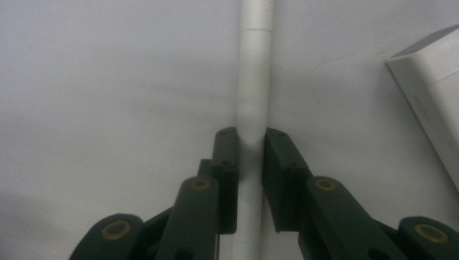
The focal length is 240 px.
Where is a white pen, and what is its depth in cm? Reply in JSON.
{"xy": [254, 65], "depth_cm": 8.0}
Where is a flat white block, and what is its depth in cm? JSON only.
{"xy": [428, 98], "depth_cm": 7.8}
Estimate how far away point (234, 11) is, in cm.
9.9
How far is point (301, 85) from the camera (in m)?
0.102
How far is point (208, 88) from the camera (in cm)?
10.9
